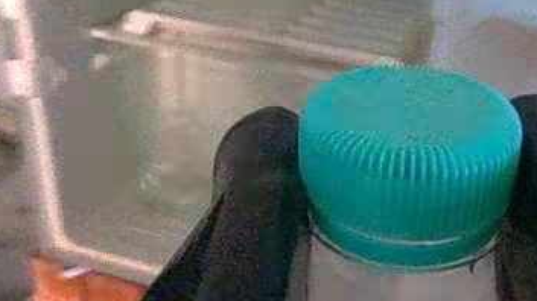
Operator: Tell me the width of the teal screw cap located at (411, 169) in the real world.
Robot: The teal screw cap located at (411, 169): about 27 millimeters.
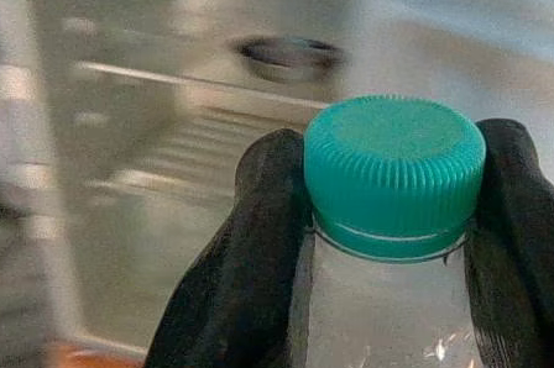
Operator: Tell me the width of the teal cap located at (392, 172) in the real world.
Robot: The teal cap located at (392, 172): about 27 millimeters.
